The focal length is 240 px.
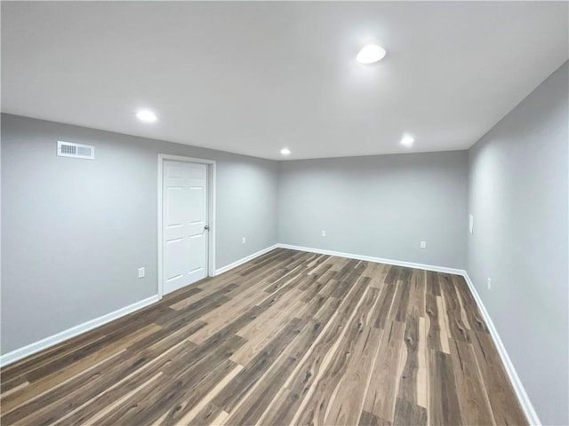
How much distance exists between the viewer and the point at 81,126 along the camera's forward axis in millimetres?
2631

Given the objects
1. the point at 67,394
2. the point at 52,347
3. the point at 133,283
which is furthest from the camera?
the point at 133,283

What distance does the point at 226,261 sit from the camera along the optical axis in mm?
4734

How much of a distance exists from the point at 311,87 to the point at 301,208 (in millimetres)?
4468

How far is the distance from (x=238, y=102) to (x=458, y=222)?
4452 millimetres

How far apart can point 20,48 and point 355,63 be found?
171 cm

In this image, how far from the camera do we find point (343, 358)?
2301 millimetres

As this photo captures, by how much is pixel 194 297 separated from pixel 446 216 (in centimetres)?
464

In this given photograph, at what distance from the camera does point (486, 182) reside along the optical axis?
9.62 ft

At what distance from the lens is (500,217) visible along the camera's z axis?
2402mm

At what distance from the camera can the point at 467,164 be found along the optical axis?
4297mm

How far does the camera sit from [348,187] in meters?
5.43

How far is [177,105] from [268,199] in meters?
3.98

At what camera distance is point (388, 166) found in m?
4.98

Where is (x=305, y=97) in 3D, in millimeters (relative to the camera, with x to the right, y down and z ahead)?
(160, -891, 1846)

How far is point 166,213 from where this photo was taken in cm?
363

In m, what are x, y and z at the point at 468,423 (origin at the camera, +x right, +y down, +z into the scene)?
(1.25, 1.43, 1.63)

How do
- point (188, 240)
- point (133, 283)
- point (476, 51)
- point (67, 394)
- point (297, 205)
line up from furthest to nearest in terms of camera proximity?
point (297, 205), point (188, 240), point (133, 283), point (67, 394), point (476, 51)

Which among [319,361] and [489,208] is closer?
[319,361]

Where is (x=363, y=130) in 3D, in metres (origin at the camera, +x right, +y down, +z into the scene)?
(0.96, -1.01, 2.93)

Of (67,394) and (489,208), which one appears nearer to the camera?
(67,394)

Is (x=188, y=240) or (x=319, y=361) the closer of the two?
(x=319, y=361)

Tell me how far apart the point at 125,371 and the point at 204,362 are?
67 centimetres
